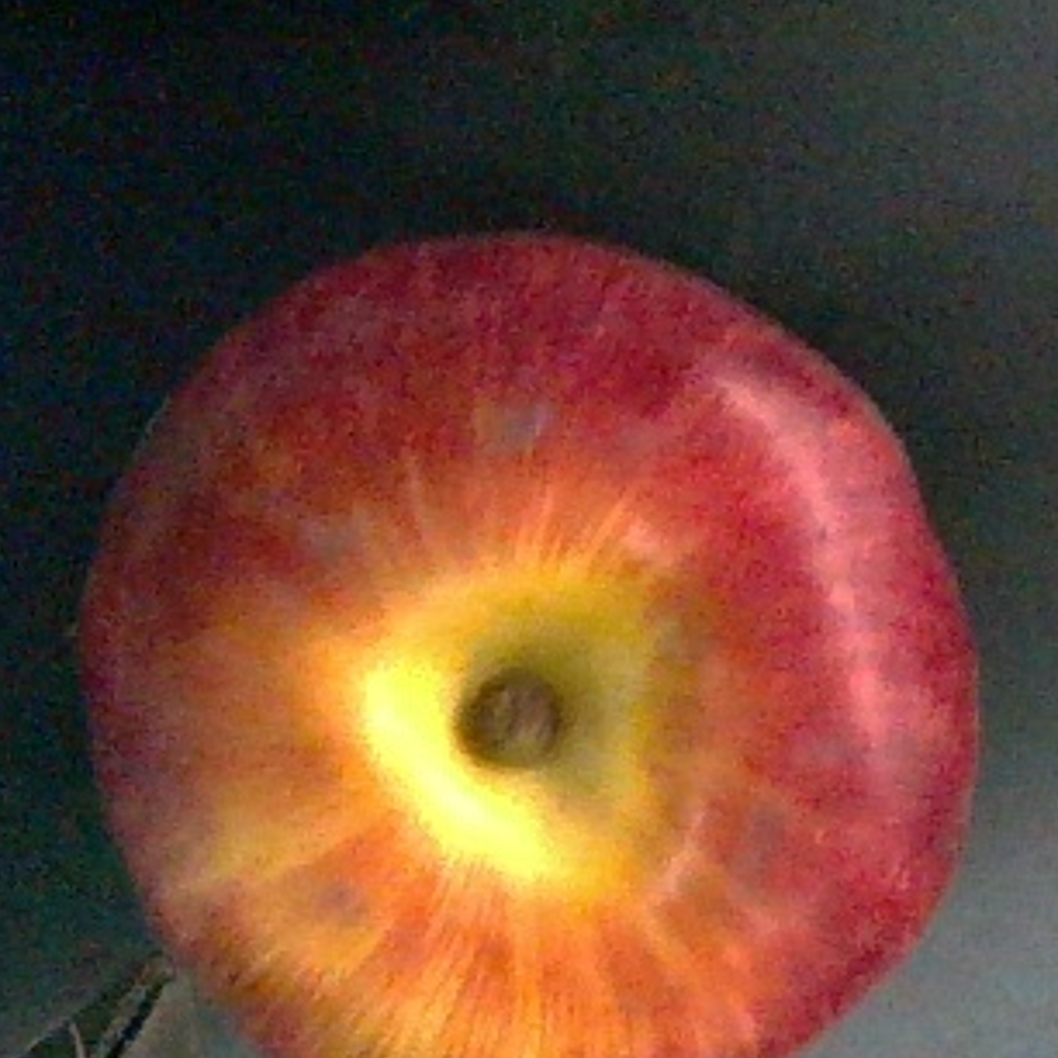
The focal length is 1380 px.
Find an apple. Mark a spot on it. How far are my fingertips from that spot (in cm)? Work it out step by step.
Where the fingertips would meet: at (752, 1010), depth ≈ 10.0 cm
Apple: at (530, 693), depth ≈ 10.1 cm
Forward = object depth - fingertip depth = 10.1 - 10.0 = 0.1 cm
Right of the fingertips ≈ -1.6 cm
Down from the fingertips ≈ -2.3 cm
Straight-line distance = sqrt(forward^2 + right^2 + down^2) = sqrt(0.1^2 + (-1.6)^2 + (-2.3)^2) = 2.8 cm
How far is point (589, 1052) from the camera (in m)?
0.103
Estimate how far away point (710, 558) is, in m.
0.101
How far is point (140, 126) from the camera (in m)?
0.174
